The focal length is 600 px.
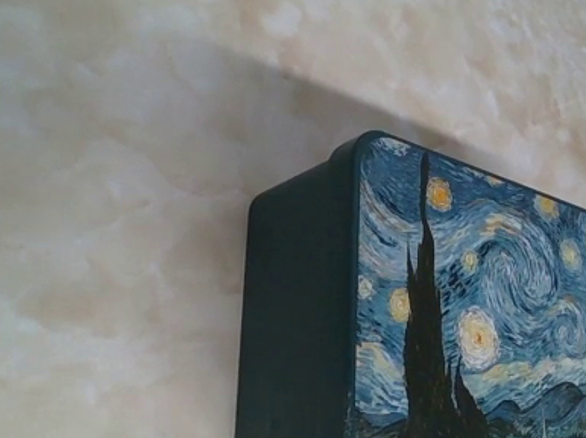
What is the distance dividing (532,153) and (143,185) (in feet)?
0.896

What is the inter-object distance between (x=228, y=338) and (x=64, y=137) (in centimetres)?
9.9

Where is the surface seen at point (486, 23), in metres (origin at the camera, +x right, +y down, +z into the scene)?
(0.127, -0.127, 0.399)

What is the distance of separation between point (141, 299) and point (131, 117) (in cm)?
7.2

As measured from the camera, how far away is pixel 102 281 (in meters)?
0.218

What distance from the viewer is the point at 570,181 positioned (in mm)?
419

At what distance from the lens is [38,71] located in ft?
0.735

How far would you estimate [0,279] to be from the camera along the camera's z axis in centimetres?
19.9

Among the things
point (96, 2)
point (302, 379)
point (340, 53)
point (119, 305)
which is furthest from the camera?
point (340, 53)

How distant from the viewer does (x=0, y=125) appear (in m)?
0.212

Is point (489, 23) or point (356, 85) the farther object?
point (489, 23)

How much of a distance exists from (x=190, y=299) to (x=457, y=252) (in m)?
0.105

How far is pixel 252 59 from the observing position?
282mm

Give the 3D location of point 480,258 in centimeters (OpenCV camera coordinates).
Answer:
(7.1, 1.5, 22.5)

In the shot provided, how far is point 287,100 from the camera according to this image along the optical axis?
288 millimetres

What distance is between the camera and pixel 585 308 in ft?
0.852

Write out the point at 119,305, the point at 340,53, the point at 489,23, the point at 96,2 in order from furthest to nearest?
the point at 489,23 → the point at 340,53 → the point at 96,2 → the point at 119,305

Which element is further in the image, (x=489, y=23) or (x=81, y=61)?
(x=489, y=23)

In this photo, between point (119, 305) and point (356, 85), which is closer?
point (119, 305)

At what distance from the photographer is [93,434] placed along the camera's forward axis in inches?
8.01

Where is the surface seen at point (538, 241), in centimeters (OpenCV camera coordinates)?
(10.3, 1.0, 24.9)

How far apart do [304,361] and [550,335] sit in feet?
0.363
